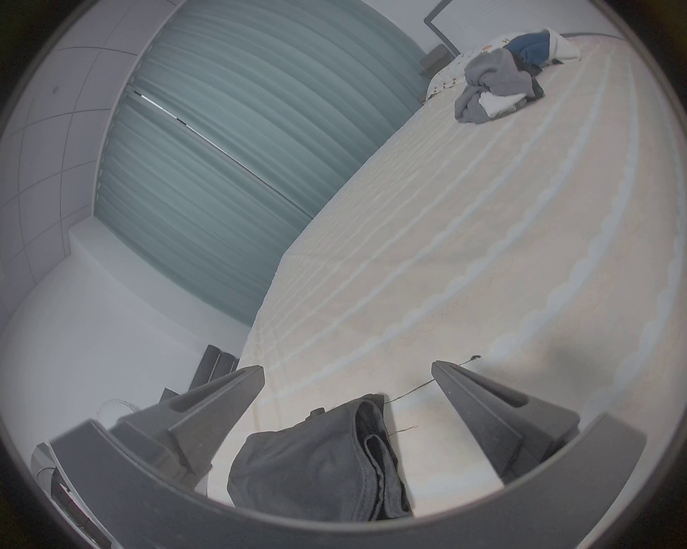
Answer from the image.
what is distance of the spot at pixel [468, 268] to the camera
Somewhere near 167 mm.

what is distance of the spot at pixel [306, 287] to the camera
Somewhere near 510 mm.

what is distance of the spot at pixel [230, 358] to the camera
Somewhere near 1776 mm.

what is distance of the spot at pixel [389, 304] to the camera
Somewhere near 229 mm.

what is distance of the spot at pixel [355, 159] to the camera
Somewhere near 1290 mm.

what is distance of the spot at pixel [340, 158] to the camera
Somewhere near 1279 mm.

